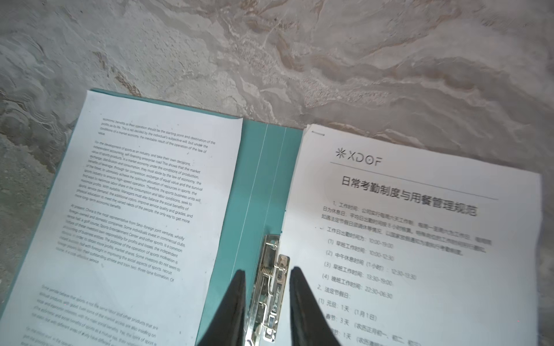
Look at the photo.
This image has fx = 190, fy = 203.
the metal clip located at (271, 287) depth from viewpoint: 18.0 cm
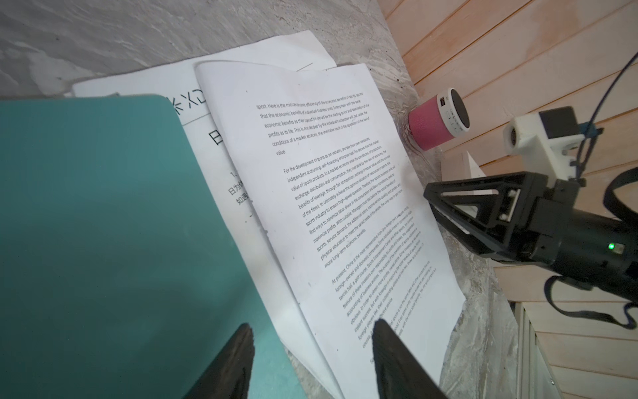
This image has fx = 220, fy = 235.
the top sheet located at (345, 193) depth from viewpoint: 19.9 cm
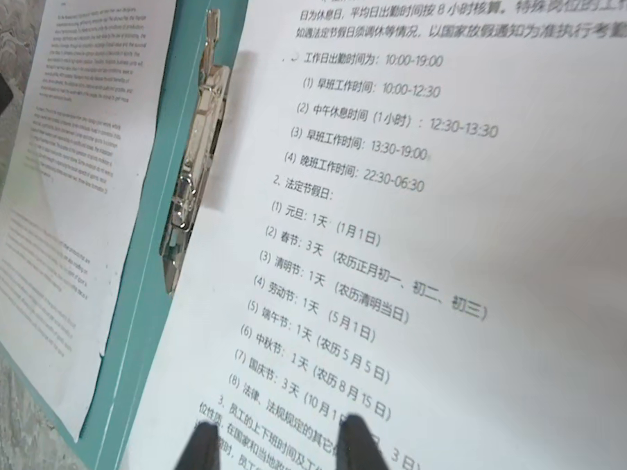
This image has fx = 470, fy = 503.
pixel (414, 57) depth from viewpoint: 15.9 cm
